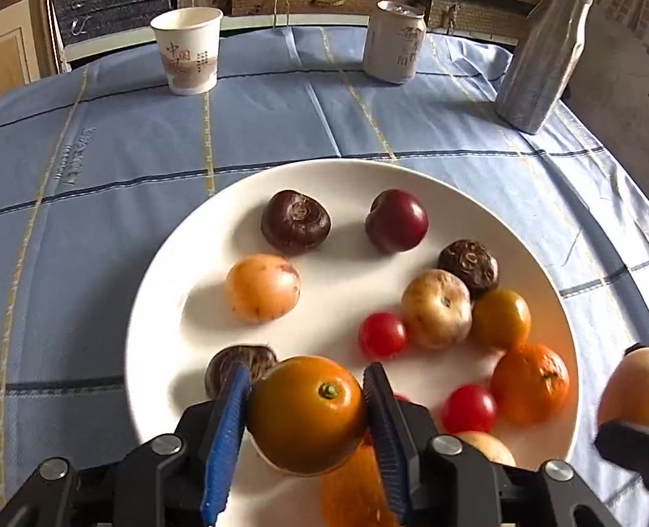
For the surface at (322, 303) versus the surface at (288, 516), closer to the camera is the surface at (288, 516).
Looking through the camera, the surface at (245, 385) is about 11.1 centimeters away.
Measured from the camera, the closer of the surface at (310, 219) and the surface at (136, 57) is the surface at (310, 219).
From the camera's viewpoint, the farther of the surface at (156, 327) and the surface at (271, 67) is the surface at (271, 67).
